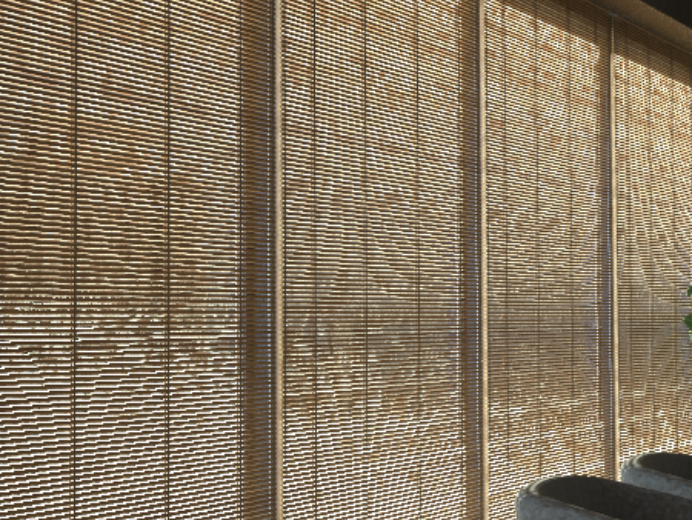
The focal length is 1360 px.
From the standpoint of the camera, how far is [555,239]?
20.9 ft

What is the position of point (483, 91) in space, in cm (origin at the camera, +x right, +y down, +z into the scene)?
(59, -72, 581)

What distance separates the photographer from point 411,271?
5244 millimetres

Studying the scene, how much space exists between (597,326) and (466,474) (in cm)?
151

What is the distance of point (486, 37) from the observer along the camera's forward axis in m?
5.83

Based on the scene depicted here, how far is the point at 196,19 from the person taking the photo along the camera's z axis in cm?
421

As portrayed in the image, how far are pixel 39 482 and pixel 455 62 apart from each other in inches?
107

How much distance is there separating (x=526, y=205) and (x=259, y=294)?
1.96 m

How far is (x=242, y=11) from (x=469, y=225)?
5.33 feet

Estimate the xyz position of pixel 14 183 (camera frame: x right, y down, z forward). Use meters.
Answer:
(-0.84, -0.19, 3.59)

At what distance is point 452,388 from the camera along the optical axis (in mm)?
5750

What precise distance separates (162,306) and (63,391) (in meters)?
0.45

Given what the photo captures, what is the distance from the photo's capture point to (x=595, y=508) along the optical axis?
4.65m

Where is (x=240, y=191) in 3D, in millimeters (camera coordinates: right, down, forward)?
(-330, -217, 4369)

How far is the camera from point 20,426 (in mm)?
3584

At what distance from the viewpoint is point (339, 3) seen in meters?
4.88

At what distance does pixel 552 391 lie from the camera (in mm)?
6292
